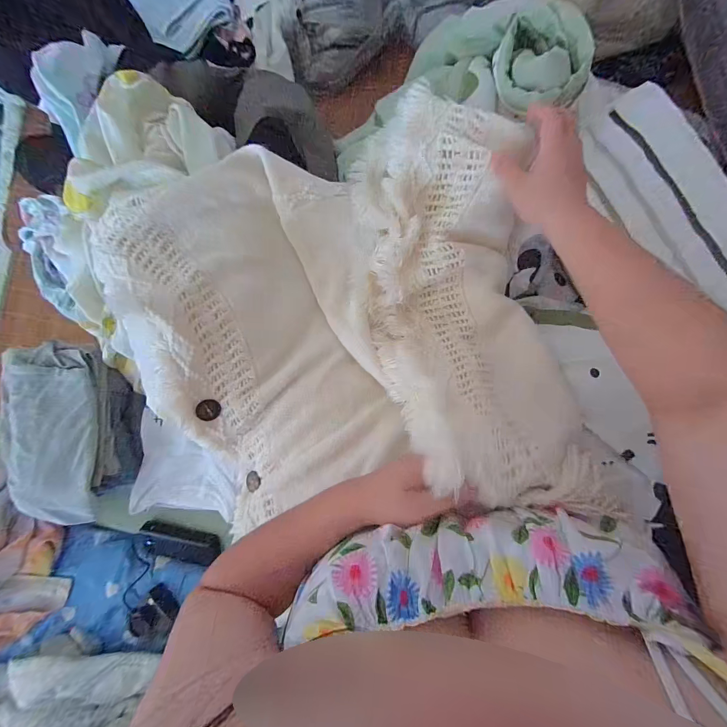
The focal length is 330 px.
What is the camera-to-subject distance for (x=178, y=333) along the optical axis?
38.4 cm

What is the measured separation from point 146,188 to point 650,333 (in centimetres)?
55.9

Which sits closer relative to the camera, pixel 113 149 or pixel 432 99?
pixel 432 99

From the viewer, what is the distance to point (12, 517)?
2.122ft

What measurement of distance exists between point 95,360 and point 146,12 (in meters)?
0.73

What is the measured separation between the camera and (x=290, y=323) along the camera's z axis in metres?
0.47

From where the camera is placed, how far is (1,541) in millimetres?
653

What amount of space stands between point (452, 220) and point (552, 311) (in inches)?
8.63

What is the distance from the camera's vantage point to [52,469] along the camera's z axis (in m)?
0.57

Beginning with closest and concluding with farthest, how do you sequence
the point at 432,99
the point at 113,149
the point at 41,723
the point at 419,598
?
the point at 419,598, the point at 432,99, the point at 113,149, the point at 41,723

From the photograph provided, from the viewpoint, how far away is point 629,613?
0.632 feet

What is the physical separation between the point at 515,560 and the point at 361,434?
218 mm

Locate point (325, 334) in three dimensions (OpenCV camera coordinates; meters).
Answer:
(-0.054, -0.040, 0.476)

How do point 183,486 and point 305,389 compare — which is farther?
point 183,486

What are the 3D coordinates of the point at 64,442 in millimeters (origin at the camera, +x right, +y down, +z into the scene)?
(-504, 136, 562)

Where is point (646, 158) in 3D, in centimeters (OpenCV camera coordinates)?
(37.0, -26.7, 43.5)

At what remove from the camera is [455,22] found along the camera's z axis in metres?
0.47

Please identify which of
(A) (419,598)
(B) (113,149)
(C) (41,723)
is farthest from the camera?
(C) (41,723)

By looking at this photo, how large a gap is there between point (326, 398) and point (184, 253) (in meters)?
0.26

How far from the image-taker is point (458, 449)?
0.28 metres

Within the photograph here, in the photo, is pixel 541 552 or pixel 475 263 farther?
pixel 475 263

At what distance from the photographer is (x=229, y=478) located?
61.9cm

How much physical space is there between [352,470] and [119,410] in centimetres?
50.0
